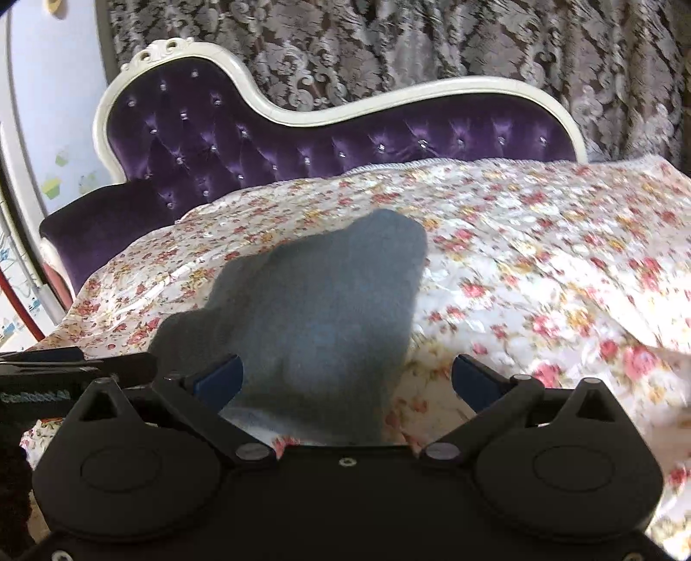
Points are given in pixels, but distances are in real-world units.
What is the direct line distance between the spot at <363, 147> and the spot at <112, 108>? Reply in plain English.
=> Somewhere around 27.5 inches.
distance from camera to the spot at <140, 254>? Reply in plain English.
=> The spot at <140, 254> sits about 21.9 inches away.
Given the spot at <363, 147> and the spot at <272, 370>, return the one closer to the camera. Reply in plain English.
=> The spot at <272, 370>, by the look of it.
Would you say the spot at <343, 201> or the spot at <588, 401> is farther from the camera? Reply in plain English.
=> The spot at <343, 201> is the farther one.
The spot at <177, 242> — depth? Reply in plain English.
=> The camera is 21.8 inches from the spot at <177, 242>.
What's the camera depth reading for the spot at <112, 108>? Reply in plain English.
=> About 23.5 inches from the camera.
